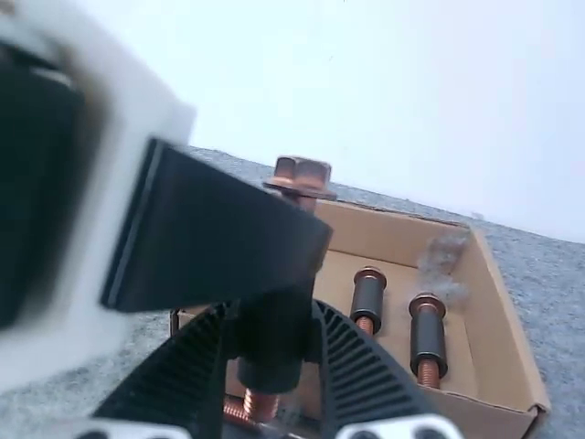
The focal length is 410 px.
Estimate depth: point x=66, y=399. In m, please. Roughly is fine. Roughly 0.18 meters.
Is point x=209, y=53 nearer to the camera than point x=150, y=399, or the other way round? Should be point x=150, y=399.
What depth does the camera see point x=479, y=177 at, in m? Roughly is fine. About 0.41 meters.
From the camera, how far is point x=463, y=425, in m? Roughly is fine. It's 0.16 meters away.
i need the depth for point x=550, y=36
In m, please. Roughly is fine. 0.35 meters from the camera.
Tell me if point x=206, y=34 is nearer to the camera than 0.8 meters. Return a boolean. True
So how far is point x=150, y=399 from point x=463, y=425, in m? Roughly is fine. roughly 0.13 meters
